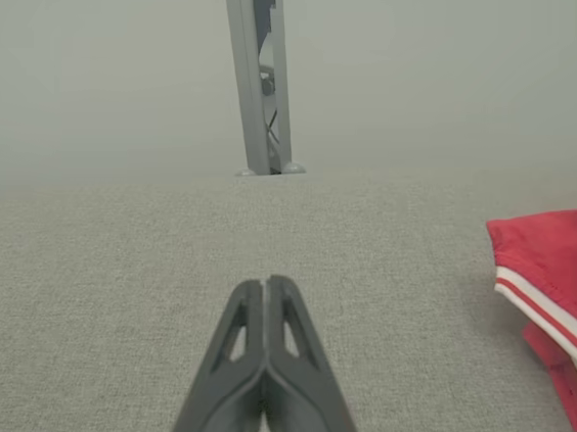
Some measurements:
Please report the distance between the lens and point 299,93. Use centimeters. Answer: About 75 cm from the camera.
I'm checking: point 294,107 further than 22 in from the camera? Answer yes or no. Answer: Yes.
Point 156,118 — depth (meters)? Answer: Close to 0.76 m.
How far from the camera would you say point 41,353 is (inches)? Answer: Roughly 11 in from the viewpoint.
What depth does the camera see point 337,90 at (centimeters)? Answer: That's 75 cm.
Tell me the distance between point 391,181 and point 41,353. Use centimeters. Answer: It comes to 32 cm.
